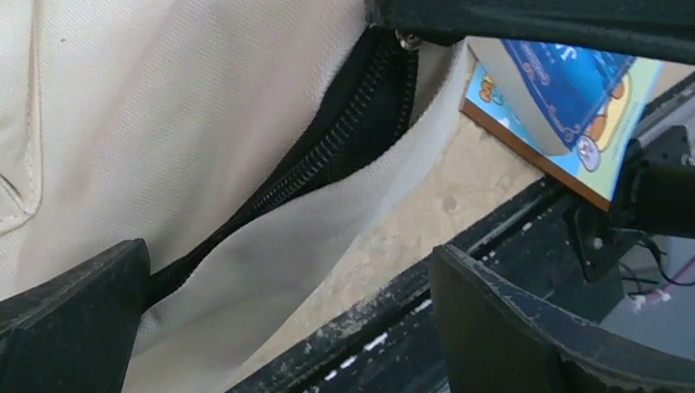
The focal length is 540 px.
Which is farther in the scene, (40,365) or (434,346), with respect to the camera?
(434,346)

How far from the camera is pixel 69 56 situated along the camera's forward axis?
0.199 metres

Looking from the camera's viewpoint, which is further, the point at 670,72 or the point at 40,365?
the point at 670,72

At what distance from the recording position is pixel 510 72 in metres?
0.367

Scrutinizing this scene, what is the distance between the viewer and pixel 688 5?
7.8cm

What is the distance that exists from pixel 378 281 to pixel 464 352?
8.97 inches

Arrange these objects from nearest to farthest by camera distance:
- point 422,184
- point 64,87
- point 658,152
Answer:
point 64,87 < point 422,184 < point 658,152

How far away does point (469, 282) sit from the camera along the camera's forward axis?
4.52 inches

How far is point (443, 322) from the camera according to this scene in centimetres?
13.7

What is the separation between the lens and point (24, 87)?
0.618 ft

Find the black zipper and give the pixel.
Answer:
(347, 132)

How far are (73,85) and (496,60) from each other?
10.61 inches

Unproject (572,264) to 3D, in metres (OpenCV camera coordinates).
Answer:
(0.185, 0.055, 0.457)

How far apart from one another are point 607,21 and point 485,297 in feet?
0.175

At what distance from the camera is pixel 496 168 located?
15.86 inches

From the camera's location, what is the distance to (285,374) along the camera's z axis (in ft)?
1.021

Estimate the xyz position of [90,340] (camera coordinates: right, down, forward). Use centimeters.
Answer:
(-5.3, 2.9, 10.8)

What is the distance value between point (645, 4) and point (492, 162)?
329 millimetres
